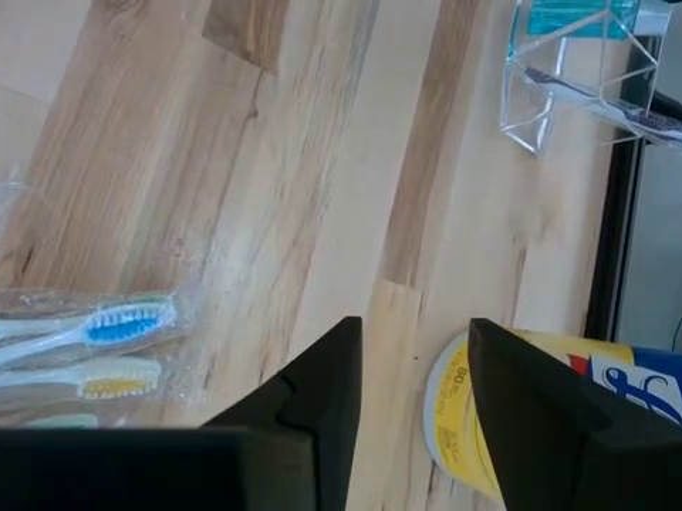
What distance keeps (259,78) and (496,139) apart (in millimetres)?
181

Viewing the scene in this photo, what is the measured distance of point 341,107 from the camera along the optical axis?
26.6 centimetres

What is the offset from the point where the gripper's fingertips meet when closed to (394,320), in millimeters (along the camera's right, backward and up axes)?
(15, -175, -21)

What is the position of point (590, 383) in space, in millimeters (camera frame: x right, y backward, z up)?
(38, -67, -20)

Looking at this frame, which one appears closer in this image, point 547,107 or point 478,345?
point 478,345

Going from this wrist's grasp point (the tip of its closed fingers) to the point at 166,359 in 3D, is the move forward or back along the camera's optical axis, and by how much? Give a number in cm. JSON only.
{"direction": "forward", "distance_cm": 10.6}

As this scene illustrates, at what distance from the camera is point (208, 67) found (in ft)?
0.748

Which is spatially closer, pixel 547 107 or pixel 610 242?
pixel 547 107

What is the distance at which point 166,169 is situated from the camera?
0.715ft

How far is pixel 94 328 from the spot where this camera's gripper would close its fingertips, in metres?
0.131

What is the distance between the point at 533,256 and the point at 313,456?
33.3cm

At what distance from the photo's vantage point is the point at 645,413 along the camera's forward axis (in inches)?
2.33

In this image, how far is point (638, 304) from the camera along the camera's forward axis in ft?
7.093

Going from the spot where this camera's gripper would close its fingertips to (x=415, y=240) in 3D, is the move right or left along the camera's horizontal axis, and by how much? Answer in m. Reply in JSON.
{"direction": "right", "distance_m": 0.030}

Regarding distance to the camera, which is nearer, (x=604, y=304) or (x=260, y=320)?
(x=260, y=320)

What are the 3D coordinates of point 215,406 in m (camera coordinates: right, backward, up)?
(-0.061, -0.228, -0.074)

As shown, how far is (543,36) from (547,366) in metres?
0.367

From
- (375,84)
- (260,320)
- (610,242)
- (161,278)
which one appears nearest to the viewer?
(161,278)

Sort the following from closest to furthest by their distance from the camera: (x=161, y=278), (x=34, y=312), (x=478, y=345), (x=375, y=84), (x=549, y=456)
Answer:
(x=549, y=456) < (x=478, y=345) < (x=34, y=312) < (x=161, y=278) < (x=375, y=84)

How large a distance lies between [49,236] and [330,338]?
0.157 m

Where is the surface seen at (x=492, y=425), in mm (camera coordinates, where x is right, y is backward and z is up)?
(29, -86, -32)

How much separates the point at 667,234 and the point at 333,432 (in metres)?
2.857

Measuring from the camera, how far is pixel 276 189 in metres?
0.245

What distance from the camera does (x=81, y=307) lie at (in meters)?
0.199

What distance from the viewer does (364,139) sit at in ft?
0.897

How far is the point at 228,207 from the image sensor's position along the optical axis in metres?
0.232

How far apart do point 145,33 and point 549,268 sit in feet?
1.041
